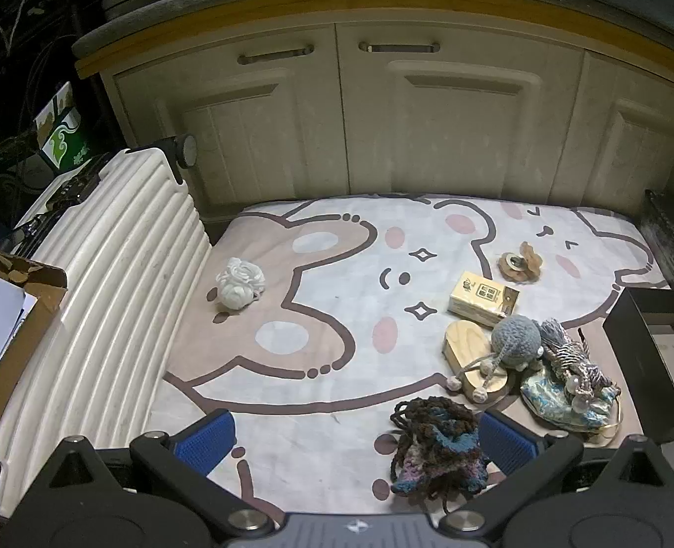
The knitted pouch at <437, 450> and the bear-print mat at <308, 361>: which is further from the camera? The bear-print mat
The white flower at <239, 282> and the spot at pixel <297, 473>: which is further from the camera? The white flower at <239, 282>
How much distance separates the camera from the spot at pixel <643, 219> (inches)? 19.8 in
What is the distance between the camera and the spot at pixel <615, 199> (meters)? 0.530 m
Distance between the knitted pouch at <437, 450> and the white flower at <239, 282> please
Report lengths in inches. 11.9 in
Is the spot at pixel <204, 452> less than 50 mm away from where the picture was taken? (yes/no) No
